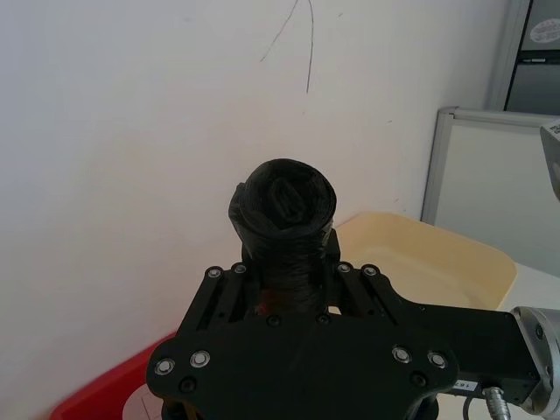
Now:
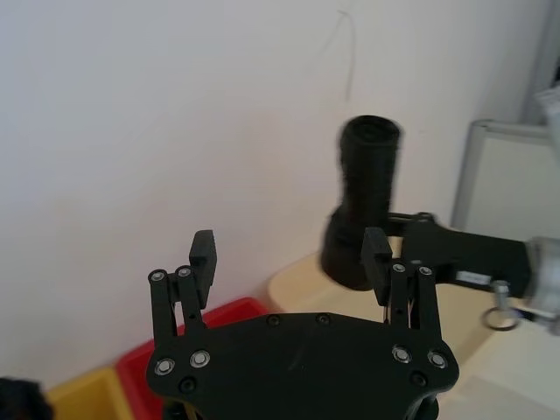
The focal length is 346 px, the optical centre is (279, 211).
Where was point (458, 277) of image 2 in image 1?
moved
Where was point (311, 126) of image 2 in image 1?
[269, 121]
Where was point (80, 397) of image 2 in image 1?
out of view
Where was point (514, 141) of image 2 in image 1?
[482, 128]
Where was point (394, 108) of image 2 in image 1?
[359, 97]
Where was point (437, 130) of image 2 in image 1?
[404, 119]
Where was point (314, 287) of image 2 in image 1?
hidden
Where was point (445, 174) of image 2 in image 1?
[414, 164]
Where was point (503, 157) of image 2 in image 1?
[471, 144]
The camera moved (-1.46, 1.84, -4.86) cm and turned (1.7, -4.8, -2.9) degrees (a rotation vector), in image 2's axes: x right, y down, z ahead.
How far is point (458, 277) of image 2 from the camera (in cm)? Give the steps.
Same point in image 1: it moved, so can't triangulate
Depth by eye ≈ 26.1 cm
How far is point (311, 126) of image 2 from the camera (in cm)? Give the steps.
Same point in image 1: (269, 121)
Lens distortion: small
Without the rotation = (269, 121) rotated by (-1.7, 4.8, 2.9) degrees = (302, 132)
Parallax in x = 302 − 311 = -9 px, too small to triangulate
Depth by eye ≈ 45.3 cm
